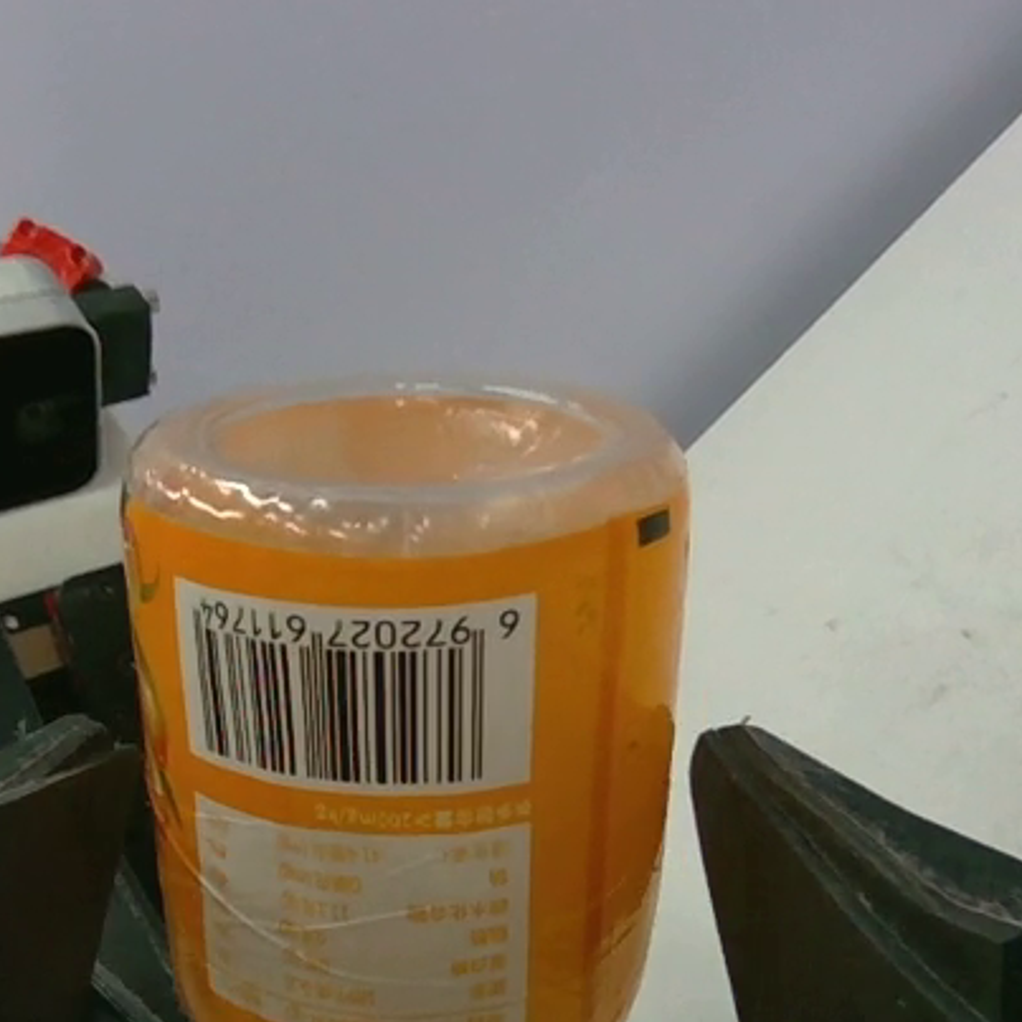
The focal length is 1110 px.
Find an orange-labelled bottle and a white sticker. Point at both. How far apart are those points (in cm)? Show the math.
Orange-labelled bottle: at (404, 543), depth: about 9.6 cm
White sticker: at (368, 924), depth: about 11.0 cm
Difference across the image: about 3.7 cm
Depth difference = 11.0 - 9.6 = 1.4 cm
Total distance = sqrt(difference across the image^2 + depth difference^2) = sqrt(3.7^2 + 1.4^2) = 4.0 cm
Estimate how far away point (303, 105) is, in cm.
64.4
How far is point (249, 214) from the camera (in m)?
0.655
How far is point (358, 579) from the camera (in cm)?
9.6
